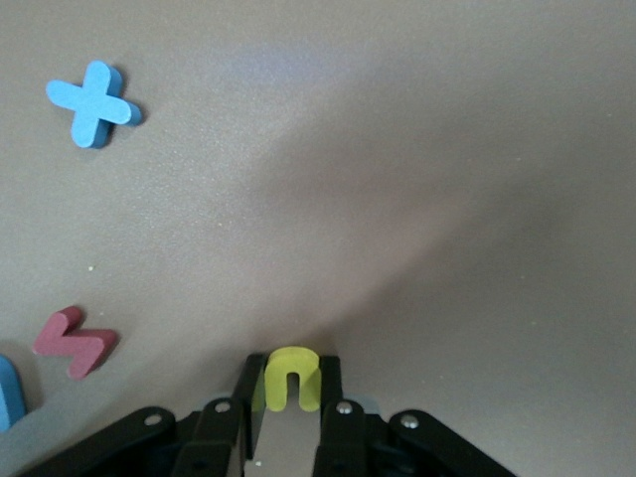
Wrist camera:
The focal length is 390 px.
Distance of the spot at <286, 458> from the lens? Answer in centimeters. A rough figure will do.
17 cm
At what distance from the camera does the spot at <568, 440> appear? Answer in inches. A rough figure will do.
6 in
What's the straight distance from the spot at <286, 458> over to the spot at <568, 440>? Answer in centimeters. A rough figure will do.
12 cm
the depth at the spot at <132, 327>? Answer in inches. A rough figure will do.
6 in
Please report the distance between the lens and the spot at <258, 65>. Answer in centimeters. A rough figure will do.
14 cm
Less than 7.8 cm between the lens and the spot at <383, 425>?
No
